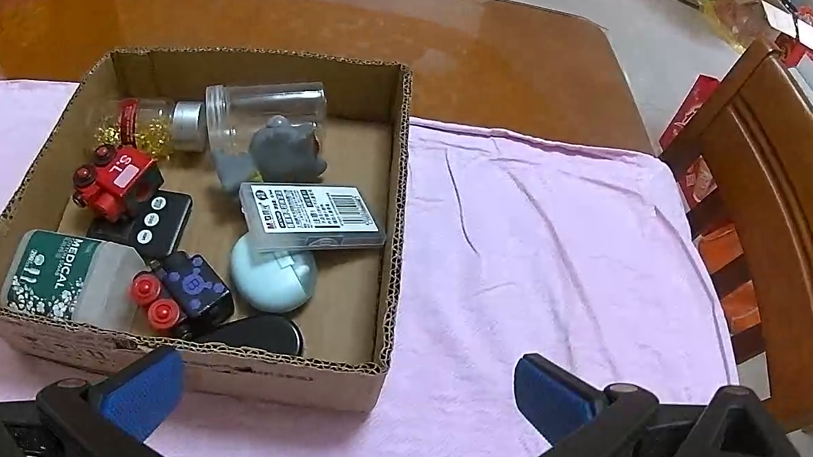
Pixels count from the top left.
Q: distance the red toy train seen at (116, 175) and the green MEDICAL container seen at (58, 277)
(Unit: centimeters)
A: It's about 8.1 centimeters.
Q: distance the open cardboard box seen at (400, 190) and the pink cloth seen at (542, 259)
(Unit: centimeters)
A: It's about 14.0 centimeters.
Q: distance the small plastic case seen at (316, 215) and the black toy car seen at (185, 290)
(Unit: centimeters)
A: It's about 9.5 centimeters.
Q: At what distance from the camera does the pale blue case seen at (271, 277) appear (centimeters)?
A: It's about 30.7 centimeters away.
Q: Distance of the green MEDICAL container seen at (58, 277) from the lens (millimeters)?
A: Roughly 276 millimeters from the viewpoint.
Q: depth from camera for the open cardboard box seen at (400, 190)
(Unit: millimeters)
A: About 305 millimeters.
